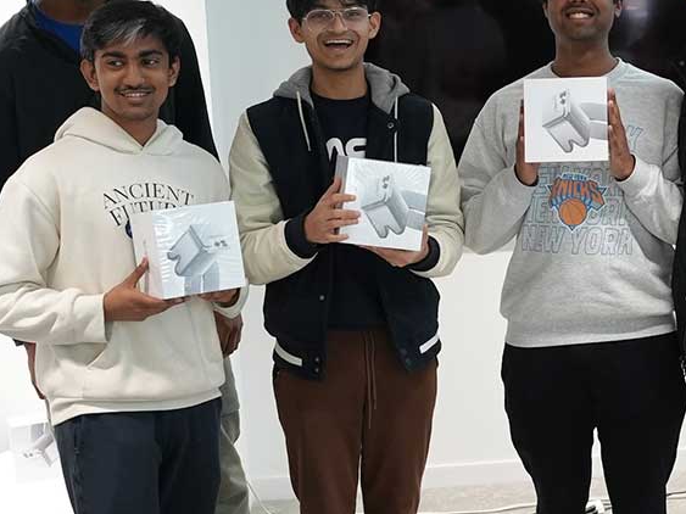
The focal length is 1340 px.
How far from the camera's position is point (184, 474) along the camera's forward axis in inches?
98.7

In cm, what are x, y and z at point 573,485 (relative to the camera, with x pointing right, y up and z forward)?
(47, -47, 270)

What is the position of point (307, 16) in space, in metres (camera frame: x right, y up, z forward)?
(-0.07, 0.48, 2.71)

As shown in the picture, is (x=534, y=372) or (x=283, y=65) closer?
(x=534, y=372)

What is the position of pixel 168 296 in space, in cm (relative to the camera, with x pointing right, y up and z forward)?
(-30, -7, 237)

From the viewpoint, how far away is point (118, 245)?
8.07ft

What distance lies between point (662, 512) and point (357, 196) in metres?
0.90

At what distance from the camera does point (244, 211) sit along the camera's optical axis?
278 cm

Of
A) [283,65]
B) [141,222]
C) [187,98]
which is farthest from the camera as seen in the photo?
[283,65]

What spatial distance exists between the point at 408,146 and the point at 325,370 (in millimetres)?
494

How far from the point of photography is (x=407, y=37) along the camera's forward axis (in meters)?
4.15

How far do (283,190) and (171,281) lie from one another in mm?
483

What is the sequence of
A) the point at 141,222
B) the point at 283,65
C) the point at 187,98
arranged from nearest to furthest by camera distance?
the point at 141,222, the point at 187,98, the point at 283,65

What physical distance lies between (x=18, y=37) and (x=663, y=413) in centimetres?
152

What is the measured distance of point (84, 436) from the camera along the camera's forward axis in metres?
2.41

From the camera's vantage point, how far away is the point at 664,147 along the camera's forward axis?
264 cm

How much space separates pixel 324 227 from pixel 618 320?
1.96 ft

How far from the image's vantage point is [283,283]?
2804 millimetres

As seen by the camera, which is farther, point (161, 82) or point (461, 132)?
point (461, 132)

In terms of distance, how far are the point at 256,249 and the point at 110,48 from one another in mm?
493

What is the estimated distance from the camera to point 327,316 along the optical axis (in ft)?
9.03

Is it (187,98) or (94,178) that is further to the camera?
(187,98)

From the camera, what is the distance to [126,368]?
95.2 inches
